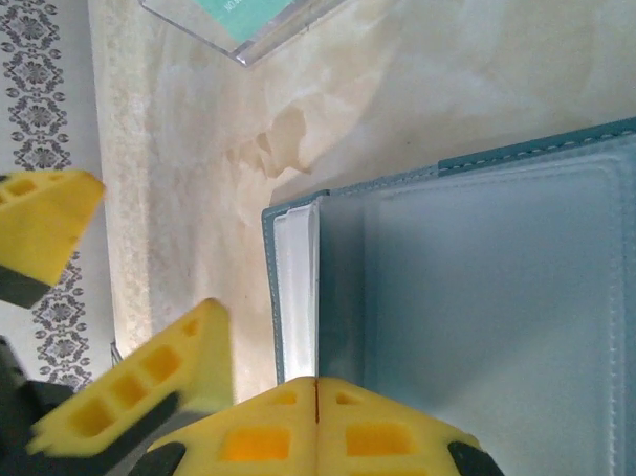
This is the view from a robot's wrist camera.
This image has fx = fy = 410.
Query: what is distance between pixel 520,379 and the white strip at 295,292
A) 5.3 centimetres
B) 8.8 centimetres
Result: B
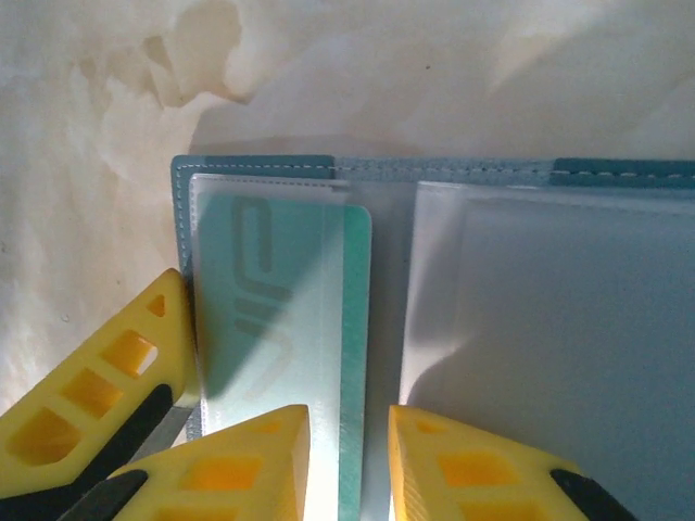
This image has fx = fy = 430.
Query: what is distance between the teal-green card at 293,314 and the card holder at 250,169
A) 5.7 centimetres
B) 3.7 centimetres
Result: B
